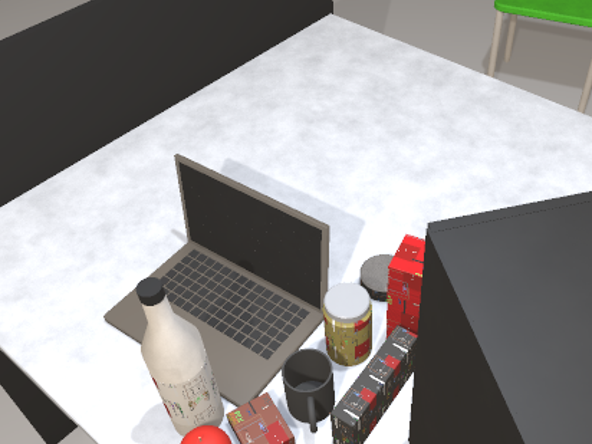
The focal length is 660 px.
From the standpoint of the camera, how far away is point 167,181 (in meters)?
1.38

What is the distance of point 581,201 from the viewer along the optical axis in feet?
2.06

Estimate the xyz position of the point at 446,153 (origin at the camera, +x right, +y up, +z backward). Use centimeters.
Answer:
(31.9, 14.7, -137.4)

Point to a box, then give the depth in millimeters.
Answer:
(374,391), 888 millimeters

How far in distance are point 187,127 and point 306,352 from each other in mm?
730

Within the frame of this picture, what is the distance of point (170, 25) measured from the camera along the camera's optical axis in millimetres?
1461

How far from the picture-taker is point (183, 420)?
3.034 ft

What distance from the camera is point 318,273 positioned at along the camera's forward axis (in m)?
1.03

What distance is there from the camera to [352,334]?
95.7cm

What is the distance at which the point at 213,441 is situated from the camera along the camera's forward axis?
0.89m

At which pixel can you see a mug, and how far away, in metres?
[308, 377], 1.000 metres

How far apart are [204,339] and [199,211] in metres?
0.23

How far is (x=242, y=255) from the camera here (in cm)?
114.3

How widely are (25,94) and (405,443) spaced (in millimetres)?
939

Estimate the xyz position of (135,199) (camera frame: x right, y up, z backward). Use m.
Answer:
(-0.317, 0.045, -1.347)

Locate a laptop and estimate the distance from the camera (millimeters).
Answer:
(239, 279), 1156 millimeters
